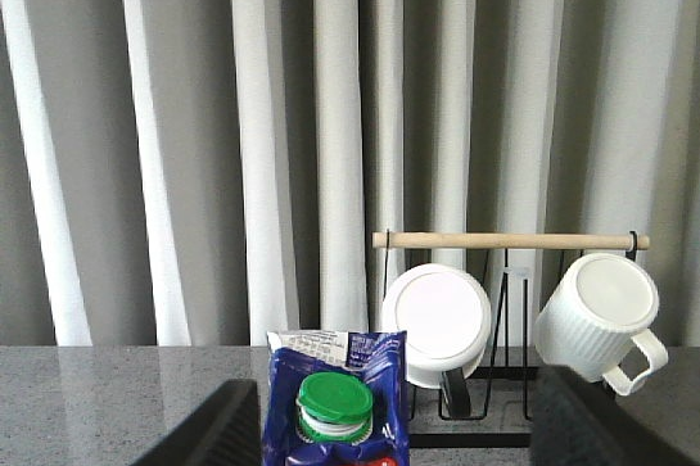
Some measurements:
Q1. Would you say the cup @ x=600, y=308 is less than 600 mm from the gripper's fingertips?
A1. Yes.

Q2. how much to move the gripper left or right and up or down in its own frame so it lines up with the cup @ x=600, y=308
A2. 153 mm to the right, then 139 mm down.

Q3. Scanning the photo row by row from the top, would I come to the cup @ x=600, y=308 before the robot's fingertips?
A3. Yes.

